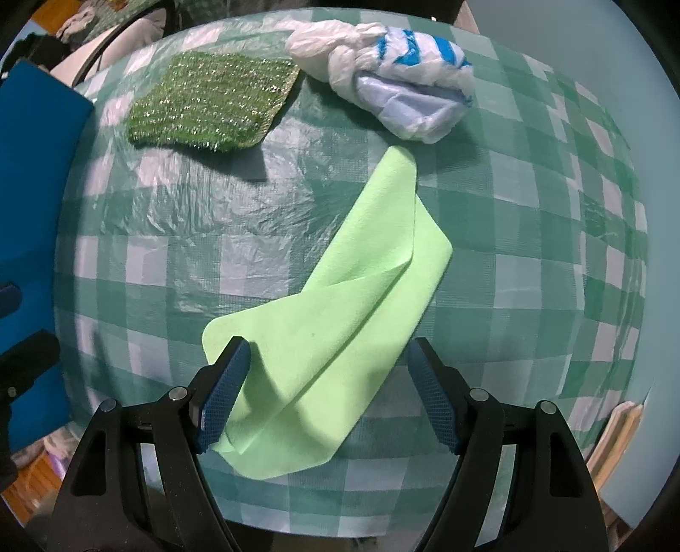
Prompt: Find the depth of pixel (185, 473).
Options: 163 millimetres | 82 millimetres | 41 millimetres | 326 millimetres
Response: 41 millimetres

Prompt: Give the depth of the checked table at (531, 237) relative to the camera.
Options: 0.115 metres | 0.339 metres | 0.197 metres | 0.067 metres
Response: 0.115 metres

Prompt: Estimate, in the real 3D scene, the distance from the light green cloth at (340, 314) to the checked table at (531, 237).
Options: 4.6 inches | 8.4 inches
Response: 4.6 inches

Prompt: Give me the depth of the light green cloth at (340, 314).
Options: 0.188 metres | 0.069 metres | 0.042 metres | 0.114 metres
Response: 0.114 metres

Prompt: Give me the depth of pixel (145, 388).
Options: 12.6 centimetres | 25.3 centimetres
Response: 12.6 centimetres

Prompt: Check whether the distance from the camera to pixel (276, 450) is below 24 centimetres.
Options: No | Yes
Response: Yes

